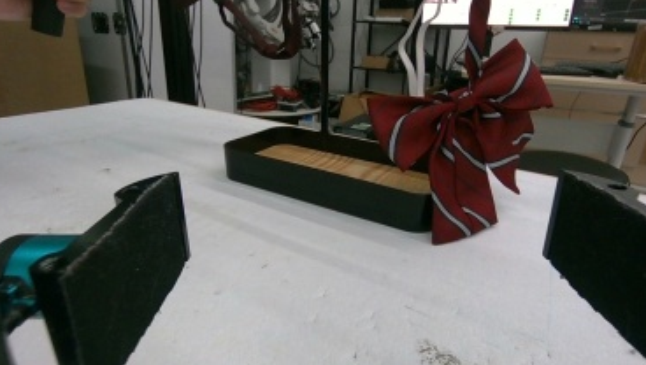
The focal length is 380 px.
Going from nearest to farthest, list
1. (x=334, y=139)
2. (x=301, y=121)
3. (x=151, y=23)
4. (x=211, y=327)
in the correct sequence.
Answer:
(x=211, y=327) < (x=334, y=139) < (x=151, y=23) < (x=301, y=121)

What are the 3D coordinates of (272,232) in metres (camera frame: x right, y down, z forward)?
(-0.034, 0.034, 0.264)

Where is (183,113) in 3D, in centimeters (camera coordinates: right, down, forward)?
(-21.6, -10.8, 58.9)

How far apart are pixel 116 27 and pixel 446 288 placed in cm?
226.6

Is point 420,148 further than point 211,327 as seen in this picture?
Yes

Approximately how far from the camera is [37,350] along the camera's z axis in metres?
0.165

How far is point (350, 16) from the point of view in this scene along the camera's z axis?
10.598 feet

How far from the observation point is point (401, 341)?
17.6 cm

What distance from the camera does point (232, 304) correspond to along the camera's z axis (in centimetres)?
19.6

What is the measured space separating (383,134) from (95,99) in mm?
2383

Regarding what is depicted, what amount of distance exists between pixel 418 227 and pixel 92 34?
7.863ft

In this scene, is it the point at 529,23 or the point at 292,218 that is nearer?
the point at 292,218

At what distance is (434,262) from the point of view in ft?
0.772

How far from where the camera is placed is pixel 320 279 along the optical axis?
21.6cm

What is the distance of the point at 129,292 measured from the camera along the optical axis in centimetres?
6.9

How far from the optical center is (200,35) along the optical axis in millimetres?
2106

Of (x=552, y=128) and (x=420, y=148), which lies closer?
(x=420, y=148)

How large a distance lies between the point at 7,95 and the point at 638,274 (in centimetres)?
210.6

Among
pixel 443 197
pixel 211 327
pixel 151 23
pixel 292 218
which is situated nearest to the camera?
pixel 211 327

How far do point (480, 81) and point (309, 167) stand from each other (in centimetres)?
13.8

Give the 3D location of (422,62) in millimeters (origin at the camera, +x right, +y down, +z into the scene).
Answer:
(74, -90, 281)

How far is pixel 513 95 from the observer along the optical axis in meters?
0.264
